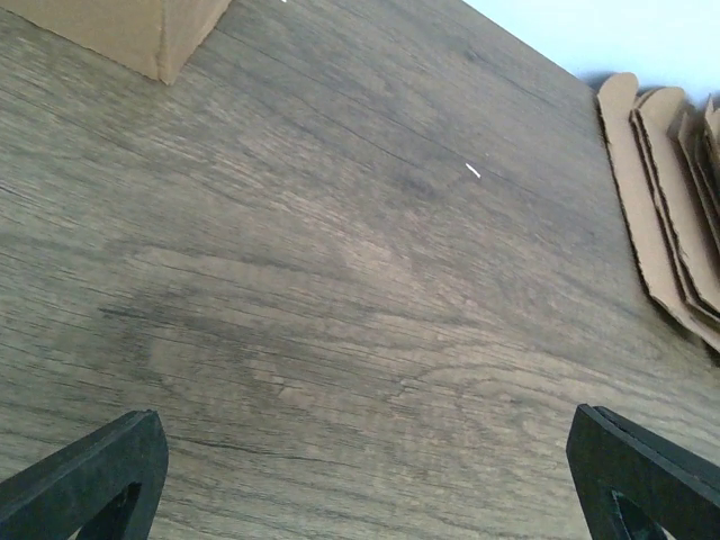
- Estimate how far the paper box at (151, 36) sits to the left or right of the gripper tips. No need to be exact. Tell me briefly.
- Best guess: 4 inches to the left.
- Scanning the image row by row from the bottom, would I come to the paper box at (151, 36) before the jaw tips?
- No.
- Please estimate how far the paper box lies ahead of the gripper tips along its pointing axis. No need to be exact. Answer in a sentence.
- The paper box is 6 inches ahead.
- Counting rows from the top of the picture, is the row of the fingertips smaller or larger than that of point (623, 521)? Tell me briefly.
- The row number is smaller for the fingertips.
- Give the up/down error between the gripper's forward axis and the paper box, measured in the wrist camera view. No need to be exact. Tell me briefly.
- Looks like 3 inches up.
